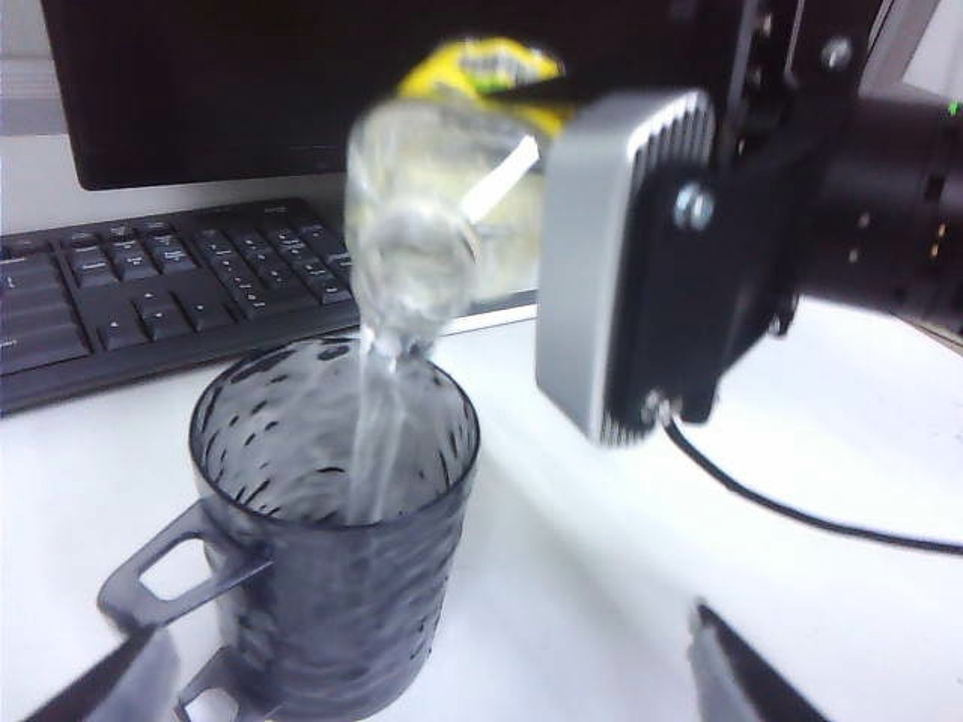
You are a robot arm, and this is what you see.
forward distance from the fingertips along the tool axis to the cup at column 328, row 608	2 inches
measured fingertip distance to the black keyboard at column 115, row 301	12 inches
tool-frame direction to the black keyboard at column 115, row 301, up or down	down
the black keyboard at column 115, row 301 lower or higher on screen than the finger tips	higher
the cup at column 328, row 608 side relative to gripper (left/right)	left
